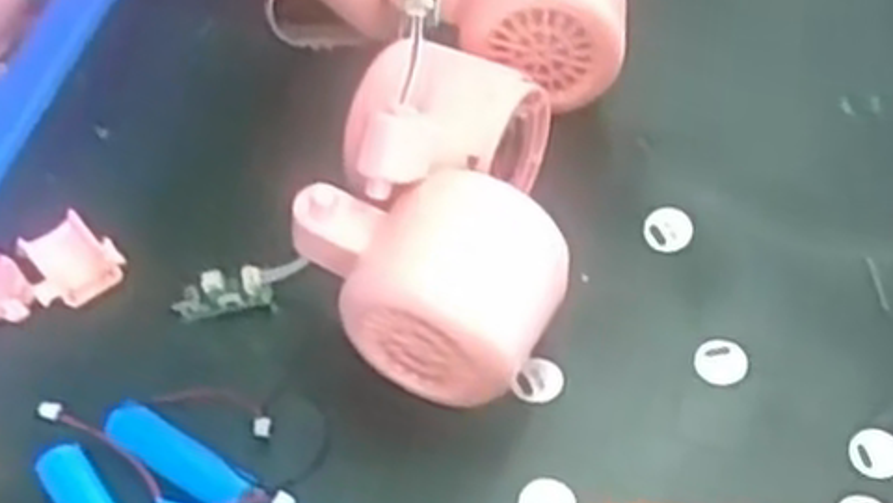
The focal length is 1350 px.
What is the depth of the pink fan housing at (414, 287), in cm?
41.7
